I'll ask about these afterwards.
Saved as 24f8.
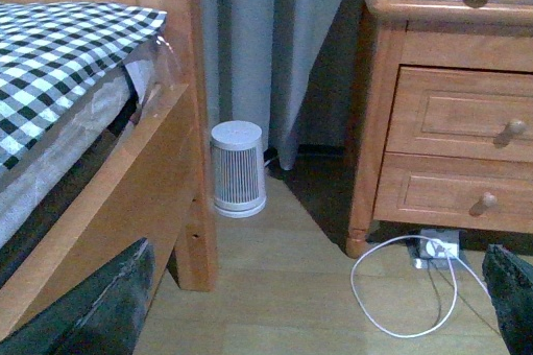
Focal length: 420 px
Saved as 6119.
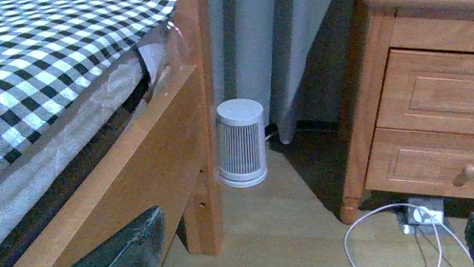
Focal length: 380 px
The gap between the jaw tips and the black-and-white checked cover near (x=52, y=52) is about eleven inches.
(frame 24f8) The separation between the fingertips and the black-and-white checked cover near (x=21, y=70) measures eleven inches.
